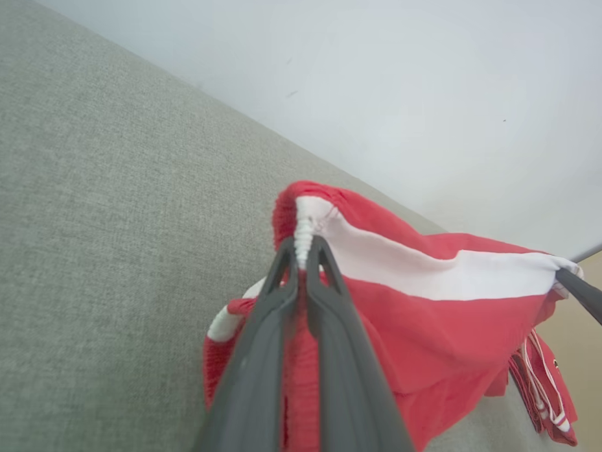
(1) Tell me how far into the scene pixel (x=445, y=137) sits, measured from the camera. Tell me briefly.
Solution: The camera is separated from pixel (x=445, y=137) by 63.9cm.
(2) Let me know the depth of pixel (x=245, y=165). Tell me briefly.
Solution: In camera coordinates, pixel (x=245, y=165) has a depth of 27.4cm.
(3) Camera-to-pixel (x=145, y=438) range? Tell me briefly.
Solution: Pixel (x=145, y=438) is at a depth of 11.3cm.
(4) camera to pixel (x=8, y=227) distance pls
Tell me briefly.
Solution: In camera coordinates, pixel (x=8, y=227) has a depth of 12.3cm.
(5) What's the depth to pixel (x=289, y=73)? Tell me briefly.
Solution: In camera coordinates, pixel (x=289, y=73) has a depth of 49.0cm.
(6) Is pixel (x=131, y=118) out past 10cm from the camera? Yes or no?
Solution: yes
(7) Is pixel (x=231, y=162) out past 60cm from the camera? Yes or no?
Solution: no
